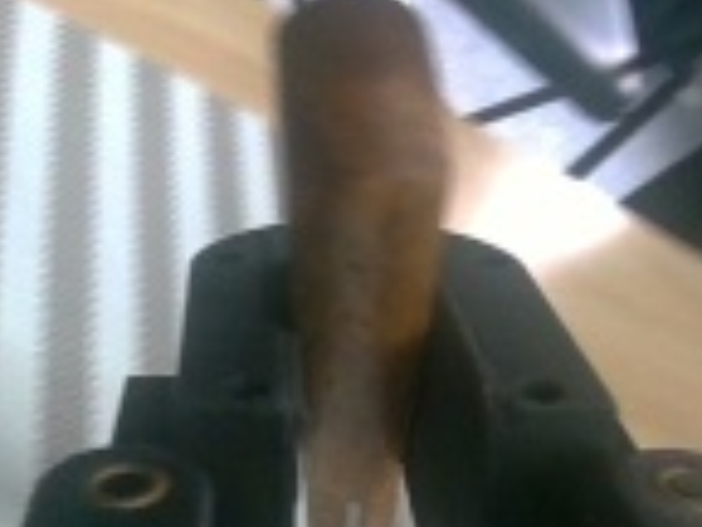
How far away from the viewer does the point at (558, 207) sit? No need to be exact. 42cm.
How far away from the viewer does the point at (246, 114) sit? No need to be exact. 30cm.
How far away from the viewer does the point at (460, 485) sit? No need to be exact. 8cm.
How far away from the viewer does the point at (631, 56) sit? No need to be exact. 119cm.
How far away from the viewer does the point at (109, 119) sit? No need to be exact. 25cm.
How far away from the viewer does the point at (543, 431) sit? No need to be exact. 8cm.
